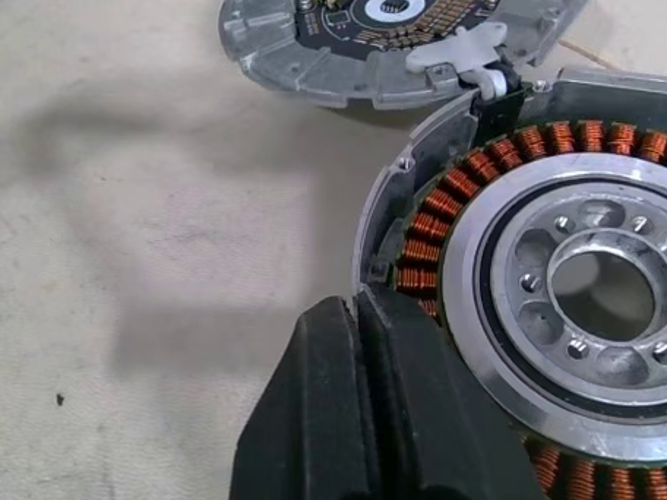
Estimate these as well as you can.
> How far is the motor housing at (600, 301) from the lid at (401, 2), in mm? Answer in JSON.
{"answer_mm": 95}
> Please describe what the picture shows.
The picture shows a dark gripper in front of a partly disassembled electric motor with a metal ring at its centre, beside a separate grey metal piece, on a pale, marked surface.
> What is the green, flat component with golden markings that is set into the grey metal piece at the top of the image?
A circuit board
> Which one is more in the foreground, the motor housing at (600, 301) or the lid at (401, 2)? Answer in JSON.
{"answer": "motor housing"}
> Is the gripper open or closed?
Closed or nearly closed
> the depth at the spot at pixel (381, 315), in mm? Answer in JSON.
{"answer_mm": 81}
